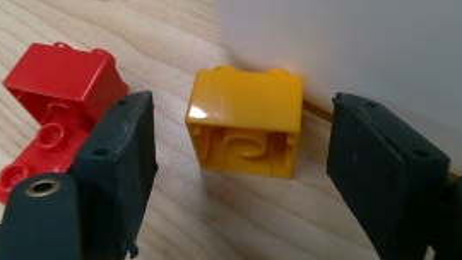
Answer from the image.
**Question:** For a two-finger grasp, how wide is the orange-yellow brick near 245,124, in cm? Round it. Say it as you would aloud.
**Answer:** Three centimetres

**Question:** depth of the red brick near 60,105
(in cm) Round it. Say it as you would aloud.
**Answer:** Twelve centimetres

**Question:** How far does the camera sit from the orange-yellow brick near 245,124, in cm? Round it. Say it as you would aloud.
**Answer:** Ten centimetres

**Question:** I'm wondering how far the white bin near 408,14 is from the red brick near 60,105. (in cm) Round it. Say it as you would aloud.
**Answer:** Ten centimetres

